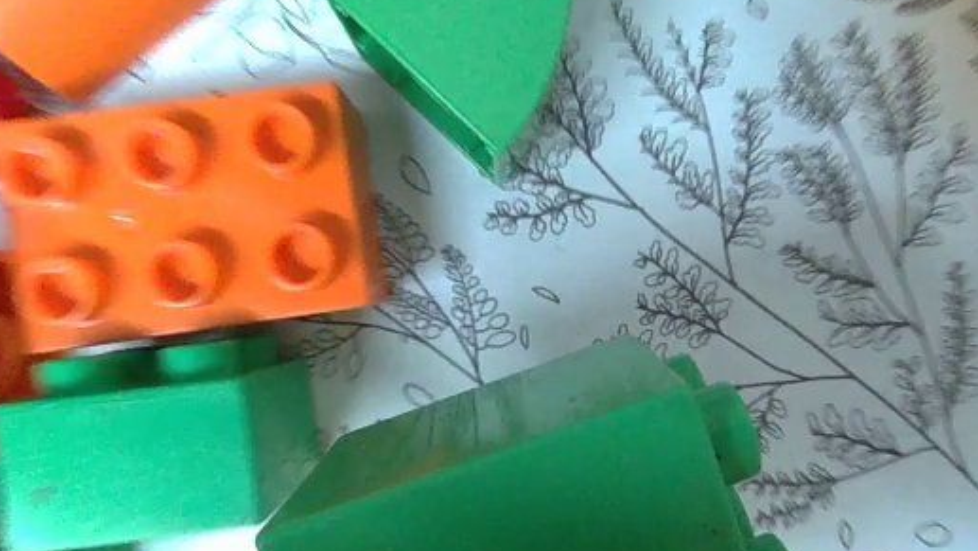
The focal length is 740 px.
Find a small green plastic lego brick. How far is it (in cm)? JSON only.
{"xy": [144, 444], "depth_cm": 9.1}
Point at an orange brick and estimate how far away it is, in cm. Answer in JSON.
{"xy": [199, 213], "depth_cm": 10.1}
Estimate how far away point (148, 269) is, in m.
0.099
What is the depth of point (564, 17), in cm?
9.2
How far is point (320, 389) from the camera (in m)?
0.123
